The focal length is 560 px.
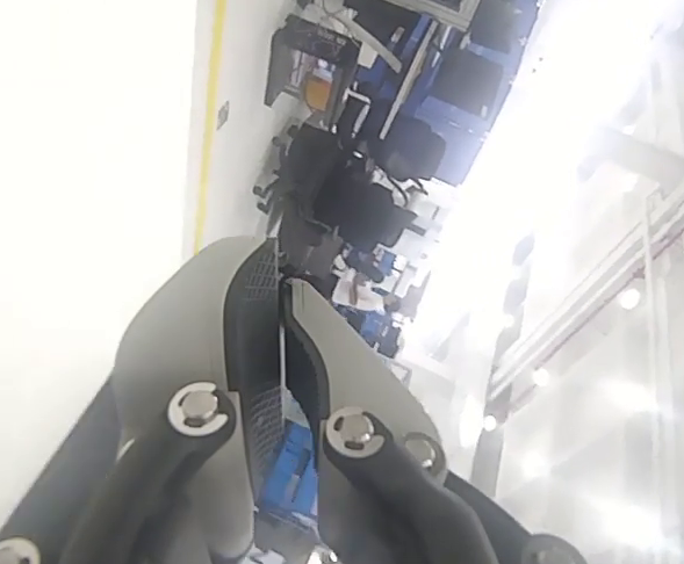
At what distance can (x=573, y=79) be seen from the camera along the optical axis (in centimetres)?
745.3

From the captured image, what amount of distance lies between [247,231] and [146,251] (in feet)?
12.35

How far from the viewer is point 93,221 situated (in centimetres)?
52.9

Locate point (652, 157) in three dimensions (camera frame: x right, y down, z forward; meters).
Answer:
(3.934, -1.584, 7.355)

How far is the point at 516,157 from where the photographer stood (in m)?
8.02

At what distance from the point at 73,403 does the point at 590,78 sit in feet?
26.64

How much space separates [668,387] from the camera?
6.10 meters

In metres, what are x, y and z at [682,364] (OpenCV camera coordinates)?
(3.665, 0.899, 6.217)

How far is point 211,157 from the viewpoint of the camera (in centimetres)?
283.9

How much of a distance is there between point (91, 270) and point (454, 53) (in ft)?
10.02

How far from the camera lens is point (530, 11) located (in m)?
3.80

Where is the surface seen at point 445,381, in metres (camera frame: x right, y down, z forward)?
(1.544, 1.491, 8.482)

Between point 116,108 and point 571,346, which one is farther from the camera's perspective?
point 571,346

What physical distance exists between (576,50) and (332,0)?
5076 millimetres

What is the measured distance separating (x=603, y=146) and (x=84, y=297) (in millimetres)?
8046

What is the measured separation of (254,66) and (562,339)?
6.57 m

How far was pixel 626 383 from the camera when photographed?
702.7 centimetres

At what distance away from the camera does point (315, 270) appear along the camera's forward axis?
5556 mm

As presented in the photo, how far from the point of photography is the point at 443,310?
8493 millimetres
